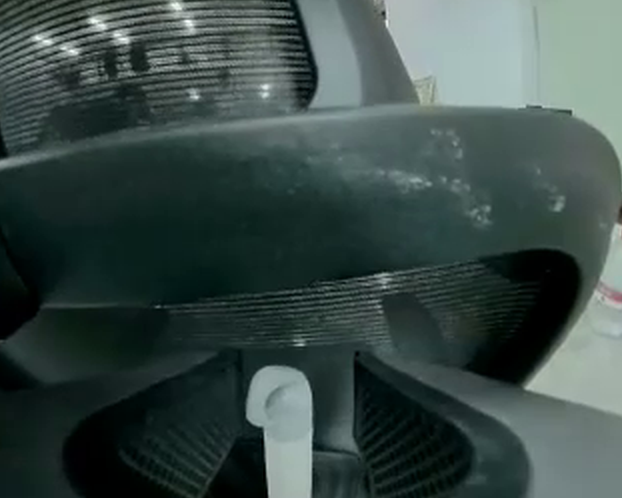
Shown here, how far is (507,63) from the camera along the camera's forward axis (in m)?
1.934

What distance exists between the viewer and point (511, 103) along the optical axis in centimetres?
203.5

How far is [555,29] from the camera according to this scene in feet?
4.948

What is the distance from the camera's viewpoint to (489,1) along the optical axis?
1.838 meters

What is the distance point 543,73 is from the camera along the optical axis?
175.2 centimetres

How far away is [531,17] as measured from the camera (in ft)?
5.324

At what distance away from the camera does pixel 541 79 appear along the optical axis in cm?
178.9

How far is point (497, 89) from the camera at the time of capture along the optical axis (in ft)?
6.973

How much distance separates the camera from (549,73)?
1.706 metres
